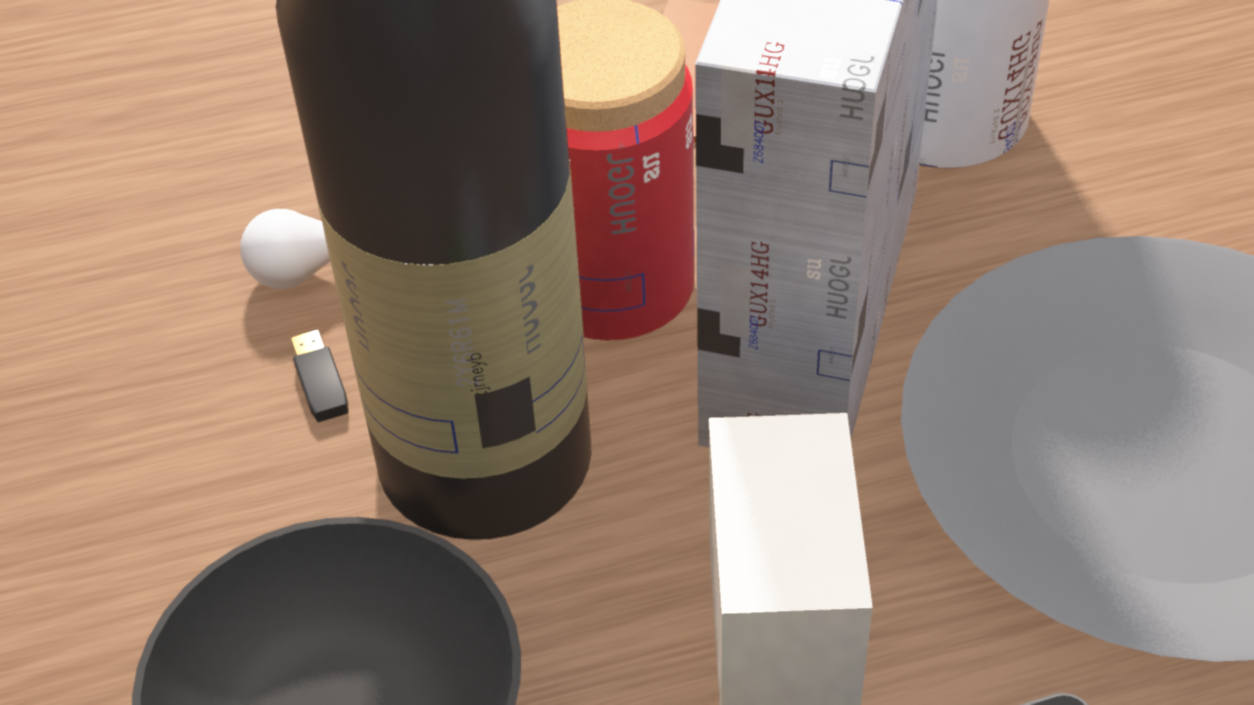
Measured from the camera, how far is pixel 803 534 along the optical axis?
62.4cm

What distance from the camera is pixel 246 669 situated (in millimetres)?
676

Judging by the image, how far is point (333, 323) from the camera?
2.623 feet

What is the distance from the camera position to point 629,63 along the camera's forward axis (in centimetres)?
70.0

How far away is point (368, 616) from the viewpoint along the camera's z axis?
2.259 feet

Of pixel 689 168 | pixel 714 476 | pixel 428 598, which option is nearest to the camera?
pixel 714 476

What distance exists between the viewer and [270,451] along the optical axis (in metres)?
0.753

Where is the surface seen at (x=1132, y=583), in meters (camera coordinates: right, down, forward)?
(0.190, 0.087, 0.689)

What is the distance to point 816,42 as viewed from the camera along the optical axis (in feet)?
1.973

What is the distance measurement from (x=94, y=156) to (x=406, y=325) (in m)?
0.318

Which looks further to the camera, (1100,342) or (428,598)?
(1100,342)

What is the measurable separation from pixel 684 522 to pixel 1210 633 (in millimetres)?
201

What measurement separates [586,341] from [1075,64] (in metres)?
0.295

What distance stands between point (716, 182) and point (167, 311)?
29.4cm

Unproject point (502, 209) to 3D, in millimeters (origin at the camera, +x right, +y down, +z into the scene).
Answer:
(-41, -47, 594)

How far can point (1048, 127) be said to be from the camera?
0.868 meters

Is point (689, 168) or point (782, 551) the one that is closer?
point (782, 551)
